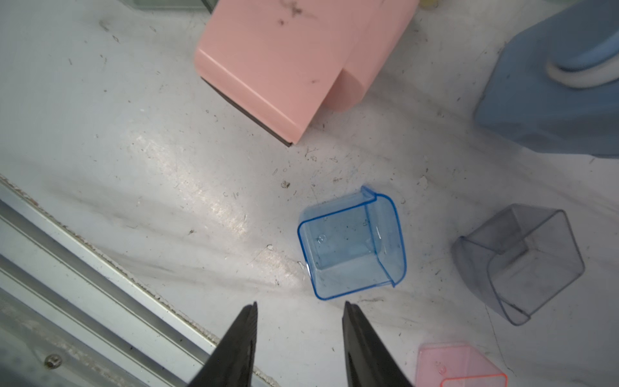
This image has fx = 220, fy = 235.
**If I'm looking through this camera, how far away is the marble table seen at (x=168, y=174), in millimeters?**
Roughly 136 millimeters.

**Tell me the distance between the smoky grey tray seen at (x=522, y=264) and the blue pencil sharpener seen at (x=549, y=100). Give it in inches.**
Close to 4.9 inches.

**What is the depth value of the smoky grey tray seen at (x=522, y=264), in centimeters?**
It's 16.6 centimeters away.

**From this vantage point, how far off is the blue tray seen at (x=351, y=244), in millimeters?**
155 millimeters.

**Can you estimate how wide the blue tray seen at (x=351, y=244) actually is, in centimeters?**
7.3 centimeters

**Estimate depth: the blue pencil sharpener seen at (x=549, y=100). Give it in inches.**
The blue pencil sharpener seen at (x=549, y=100) sits about 4.0 inches away.

